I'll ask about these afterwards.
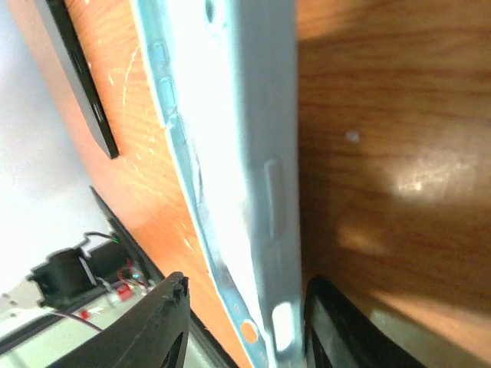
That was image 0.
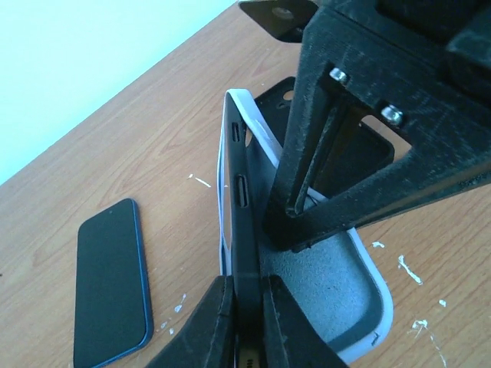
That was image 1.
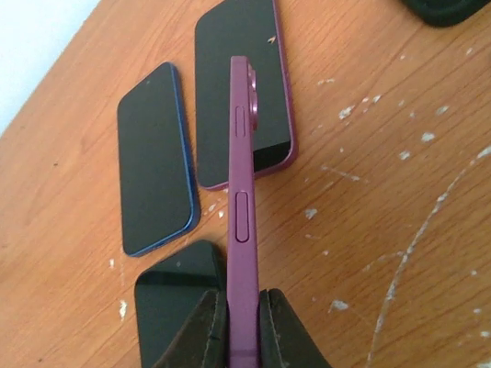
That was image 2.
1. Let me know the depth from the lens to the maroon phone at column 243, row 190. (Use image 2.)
about 10.1 cm
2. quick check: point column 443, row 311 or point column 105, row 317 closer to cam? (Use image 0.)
point column 443, row 311
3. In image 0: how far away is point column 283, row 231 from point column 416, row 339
about 4.4 cm
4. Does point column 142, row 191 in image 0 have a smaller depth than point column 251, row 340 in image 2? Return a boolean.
false
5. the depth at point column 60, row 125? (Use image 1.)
about 46.2 cm
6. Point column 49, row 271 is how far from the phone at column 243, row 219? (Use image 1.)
about 30.2 cm
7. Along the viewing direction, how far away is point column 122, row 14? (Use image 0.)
about 13.6 cm
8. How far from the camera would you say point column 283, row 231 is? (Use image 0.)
about 6.9 cm
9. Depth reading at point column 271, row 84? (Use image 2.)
about 21.5 cm
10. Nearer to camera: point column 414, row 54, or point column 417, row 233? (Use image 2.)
point column 417, row 233
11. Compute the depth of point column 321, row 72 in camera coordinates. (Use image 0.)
about 6.3 cm
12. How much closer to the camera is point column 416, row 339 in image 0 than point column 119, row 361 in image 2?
15.8 cm
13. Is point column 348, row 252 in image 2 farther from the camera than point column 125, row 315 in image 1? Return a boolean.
false
